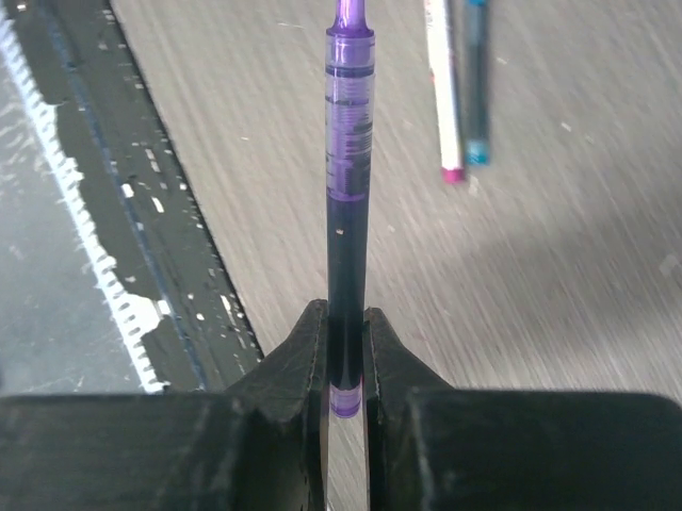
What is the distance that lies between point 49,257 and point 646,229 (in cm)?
45.1

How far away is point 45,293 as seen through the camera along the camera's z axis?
0.43m

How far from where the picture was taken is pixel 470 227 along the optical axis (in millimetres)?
241

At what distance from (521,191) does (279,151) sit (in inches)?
5.76

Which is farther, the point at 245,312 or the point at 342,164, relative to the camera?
the point at 245,312

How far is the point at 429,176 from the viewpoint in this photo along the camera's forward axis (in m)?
0.25

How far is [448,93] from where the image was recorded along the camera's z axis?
228 mm

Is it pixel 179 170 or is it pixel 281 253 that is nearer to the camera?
pixel 281 253

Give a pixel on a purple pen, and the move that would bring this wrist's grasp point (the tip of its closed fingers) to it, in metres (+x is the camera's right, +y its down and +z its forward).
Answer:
(348, 160), offset (-0.001, -0.038, -0.061)

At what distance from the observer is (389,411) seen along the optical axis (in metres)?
0.06

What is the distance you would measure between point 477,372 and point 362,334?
154 mm

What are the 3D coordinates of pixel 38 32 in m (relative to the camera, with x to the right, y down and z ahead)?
(-0.243, -0.180, 0.378)

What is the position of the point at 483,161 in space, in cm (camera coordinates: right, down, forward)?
(7.1, -4.7, 22.9)

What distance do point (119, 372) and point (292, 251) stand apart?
0.21 meters

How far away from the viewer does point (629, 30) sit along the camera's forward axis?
196mm

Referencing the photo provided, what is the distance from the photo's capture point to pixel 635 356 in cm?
21.2

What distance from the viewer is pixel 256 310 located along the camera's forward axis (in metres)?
0.32

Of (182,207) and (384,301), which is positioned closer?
(384,301)
